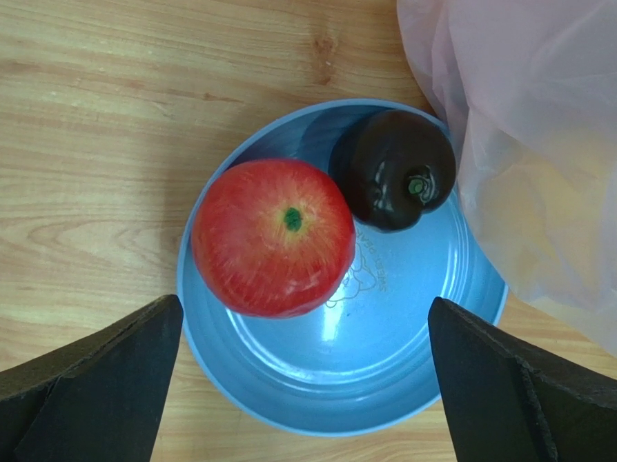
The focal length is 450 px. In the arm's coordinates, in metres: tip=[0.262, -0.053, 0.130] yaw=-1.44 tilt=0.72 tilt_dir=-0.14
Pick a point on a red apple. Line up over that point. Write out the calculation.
Red apple: at (275, 235)
Where the gripper would land: (282, 278)
Gap right in the image ≈ -0.003 m
Gap up in the image ≈ 0.018 m
Image right, in the arm's axes = (cos(yaw), sin(yaw)) = (cos(-1.44), sin(-1.44)) = (0.130, -0.991)
Image up, in the arm's axes = (-sin(yaw), cos(yaw)) = (0.991, 0.130)
Move = gap right · image right + gap up · image up = -0.003 · (0.130, -0.991) + 0.018 · (0.991, 0.130) = (0.017, 0.005) m
Target = tip + move = (0.262, -0.053) + (0.017, 0.005) = (0.279, -0.048) m
Distance to move = √(0.017² + 0.005²) = 0.018 m
Lined up before moving (within 0.02 m)? 0.018 < 0.02, so yes
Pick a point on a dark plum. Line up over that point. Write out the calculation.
Dark plum: at (396, 169)
Where the gripper would land: (282, 278)
Gap right in the image ≈ 0.057 m
Gap up in the image ≈ 0.046 m
Image right, in the arm's axes = (cos(yaw), sin(yaw)) = (cos(-1.44), sin(-1.44)) = (0.130, -0.991)
Image up, in the arm's axes = (-sin(yaw), cos(yaw)) = (0.991, 0.130)
Move = gap right · image right + gap up · image up = 0.057 · (0.130, -0.991) + 0.046 · (0.991, 0.130) = (0.053, -0.051) m
Target = tip + move = (0.262, -0.053) + (0.053, -0.051) = (0.315, -0.104) m
Distance to move = √(0.053² + (-0.051)²) = 0.074 m
Lined up before moving (within 0.02 m)? 0.074 ≥ 0.02, so no
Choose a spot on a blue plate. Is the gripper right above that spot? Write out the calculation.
Blue plate: at (346, 387)
Where the gripper would land: (282, 278)
Gap right in the image ≈ 0.056 m
Gap up in the image ≈ -0.095 m
Image right, in the arm's axes = (cos(yaw), sin(yaw)) = (cos(-1.44), sin(-1.44)) = (0.130, -0.991)
Image up, in the arm's axes = (-sin(yaw), cos(yaw)) = (0.991, 0.130)
Move = gap right · image right + gap up · image up = 0.056 · (0.130, -0.991) + (-0.095) · (0.991, 0.130) = (-0.087, -0.068) m
Target = tip + move = (0.262, -0.053) + (-0.087, -0.068) = (0.175, -0.121) m
Distance to move = √((-0.087)² + (-0.068)²) = 0.110 m
Lined up (within 0.02 m)? 0.110 ≥ 0.02, so no
